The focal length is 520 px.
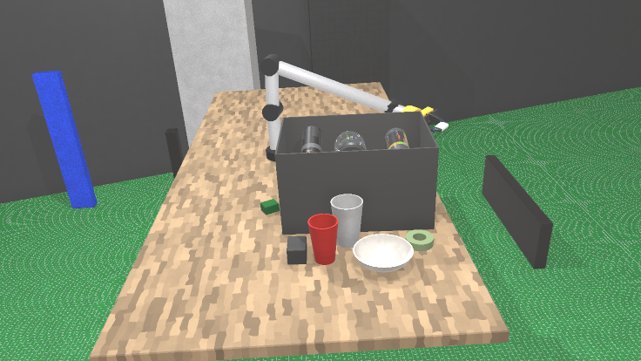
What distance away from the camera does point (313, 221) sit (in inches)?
46.80

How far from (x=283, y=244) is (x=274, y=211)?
164 millimetres

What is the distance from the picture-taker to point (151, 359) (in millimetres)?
970

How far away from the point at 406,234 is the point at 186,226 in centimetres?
57.3

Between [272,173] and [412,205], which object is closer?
[412,205]

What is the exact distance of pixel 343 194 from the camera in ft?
4.14

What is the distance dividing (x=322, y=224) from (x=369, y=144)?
369 mm

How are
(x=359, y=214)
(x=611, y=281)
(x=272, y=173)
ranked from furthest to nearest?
(x=611, y=281)
(x=272, y=173)
(x=359, y=214)

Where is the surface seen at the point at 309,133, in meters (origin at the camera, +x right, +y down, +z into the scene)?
(-0.029, -0.122, 1.372)

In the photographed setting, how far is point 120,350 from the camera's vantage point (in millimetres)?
972

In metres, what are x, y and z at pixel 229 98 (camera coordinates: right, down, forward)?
(-0.417, -0.377, 2.396)

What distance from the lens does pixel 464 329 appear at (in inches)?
38.65

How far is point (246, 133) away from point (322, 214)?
2.840 ft

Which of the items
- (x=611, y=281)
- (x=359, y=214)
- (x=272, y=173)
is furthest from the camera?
(x=611, y=281)

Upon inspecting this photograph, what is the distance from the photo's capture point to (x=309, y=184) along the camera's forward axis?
1.25m

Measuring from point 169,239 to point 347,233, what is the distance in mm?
460

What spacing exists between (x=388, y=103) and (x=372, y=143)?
31.1cm

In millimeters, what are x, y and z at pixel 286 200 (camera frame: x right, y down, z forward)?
(-84, 50, 1271)

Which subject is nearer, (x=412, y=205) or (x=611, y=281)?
(x=412, y=205)

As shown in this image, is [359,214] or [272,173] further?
[272,173]

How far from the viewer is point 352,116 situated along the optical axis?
1.44 metres

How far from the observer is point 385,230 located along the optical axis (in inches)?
51.39

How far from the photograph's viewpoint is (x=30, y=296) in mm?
2407
